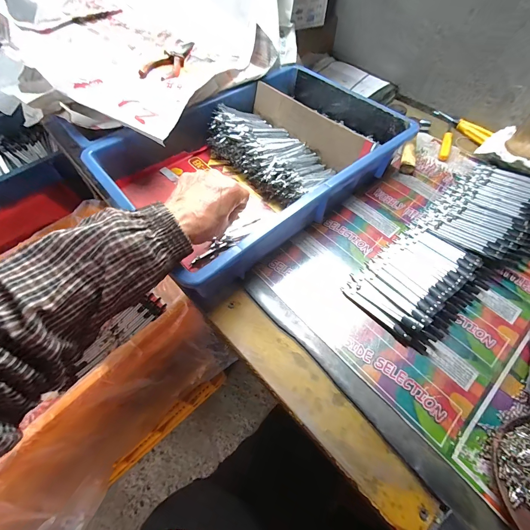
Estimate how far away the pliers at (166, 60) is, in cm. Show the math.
Edge pixels: (138, 71), (191, 50)
Real size across the view ≈ 10.2 cm
Apparent size = sqrt((191 - 138)^2 + (71 - 50)^2) = 57 px
Focal length ≈ 280 px
Distance = focal length * real size / apparent size = 280 * 10.2 / 57 = 50.1 cm
